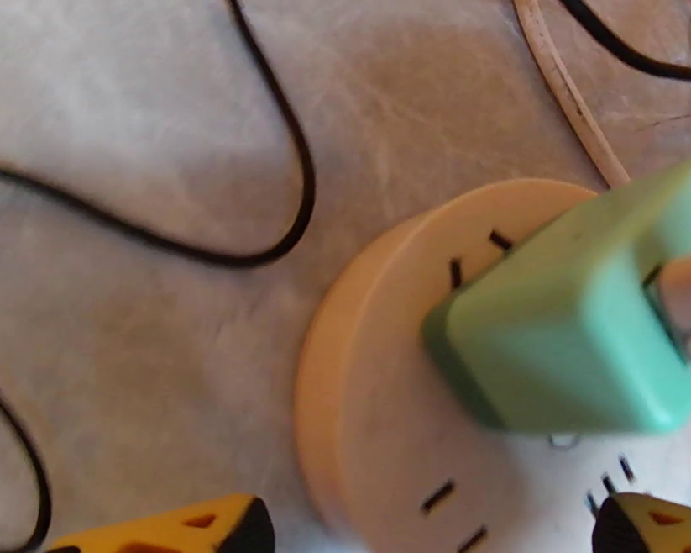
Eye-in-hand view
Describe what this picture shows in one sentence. A green charger is plugged into a round, pale power strip on a mottled grey-brown surface, with dark cables nearby and the yellow and black tips of a gripper at the bottom edge.
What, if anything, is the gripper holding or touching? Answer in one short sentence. The yellow and black gripper doesn't appear to be holding anything.
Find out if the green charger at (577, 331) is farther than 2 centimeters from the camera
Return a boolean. true
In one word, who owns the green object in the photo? Unknown
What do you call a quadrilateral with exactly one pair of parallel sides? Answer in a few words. A trapezoid (or trapezium)
